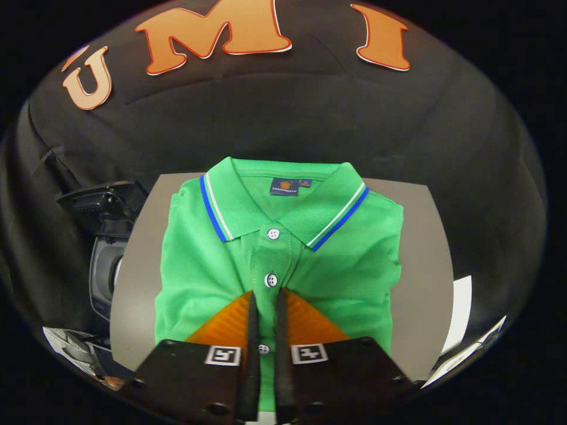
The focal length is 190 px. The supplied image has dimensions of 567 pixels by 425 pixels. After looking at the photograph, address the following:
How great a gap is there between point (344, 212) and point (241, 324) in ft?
0.466

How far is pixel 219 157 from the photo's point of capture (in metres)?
0.647

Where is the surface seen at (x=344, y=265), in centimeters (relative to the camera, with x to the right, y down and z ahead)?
(5.4, 5.2, 15.7)

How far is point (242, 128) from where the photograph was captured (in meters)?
0.541

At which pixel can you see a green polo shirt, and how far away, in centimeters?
(215, 265), 15.7 centimeters

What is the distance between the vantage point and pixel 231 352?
6.2 centimetres

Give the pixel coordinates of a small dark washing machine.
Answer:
(107, 274)

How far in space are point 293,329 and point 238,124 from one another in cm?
59.7

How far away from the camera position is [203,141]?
0.580 metres

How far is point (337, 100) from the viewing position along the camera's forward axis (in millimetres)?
436

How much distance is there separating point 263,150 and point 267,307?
0.592 metres

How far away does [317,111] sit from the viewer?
1.566 ft

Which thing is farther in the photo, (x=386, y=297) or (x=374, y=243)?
(x=374, y=243)

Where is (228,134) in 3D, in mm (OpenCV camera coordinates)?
(-172, -292, 559)

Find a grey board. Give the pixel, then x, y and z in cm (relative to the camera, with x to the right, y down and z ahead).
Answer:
[419, 248], at (15.3, 4.3, 17.4)

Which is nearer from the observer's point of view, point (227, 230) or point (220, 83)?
point (227, 230)

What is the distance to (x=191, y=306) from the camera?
0.132 m

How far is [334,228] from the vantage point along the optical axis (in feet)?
0.578

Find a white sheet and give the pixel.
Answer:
(462,313)

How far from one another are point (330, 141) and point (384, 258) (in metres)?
0.522

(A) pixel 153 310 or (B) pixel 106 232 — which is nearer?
(A) pixel 153 310
